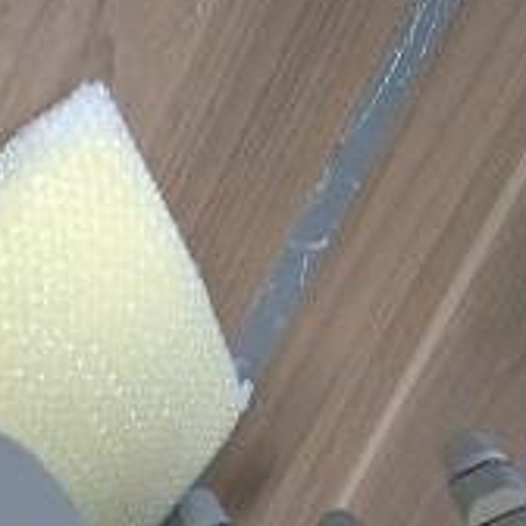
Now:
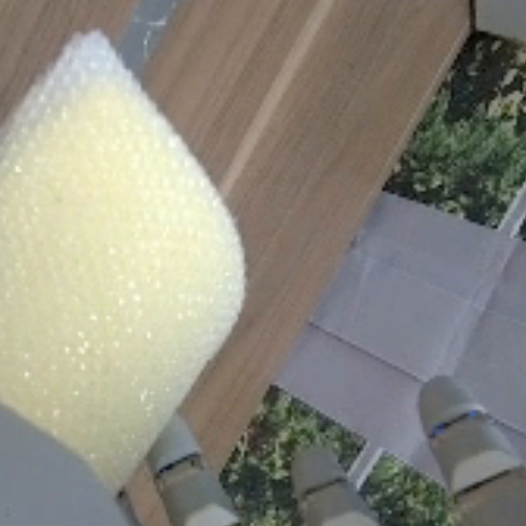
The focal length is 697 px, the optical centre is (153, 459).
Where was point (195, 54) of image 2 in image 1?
[360, 272]
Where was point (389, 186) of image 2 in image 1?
out of view
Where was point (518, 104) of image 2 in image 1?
out of view
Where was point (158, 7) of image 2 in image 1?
[318, 229]
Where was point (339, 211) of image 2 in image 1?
[523, 411]
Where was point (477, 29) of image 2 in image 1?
out of view
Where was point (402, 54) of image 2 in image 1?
out of view
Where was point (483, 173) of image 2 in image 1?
out of view
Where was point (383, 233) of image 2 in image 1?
out of view
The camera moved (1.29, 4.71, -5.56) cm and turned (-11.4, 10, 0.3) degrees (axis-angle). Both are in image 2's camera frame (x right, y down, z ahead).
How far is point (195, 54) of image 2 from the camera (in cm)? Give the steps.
Match in image 1: (360, 272)
Lens distortion: small, but non-square pixels can throw off triangulation
Estimated depth ≈ 29.3 cm
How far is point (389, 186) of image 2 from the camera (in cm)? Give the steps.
Match in image 1: out of view, so can't triangulate
Estimated depth ≈ 50.5 cm
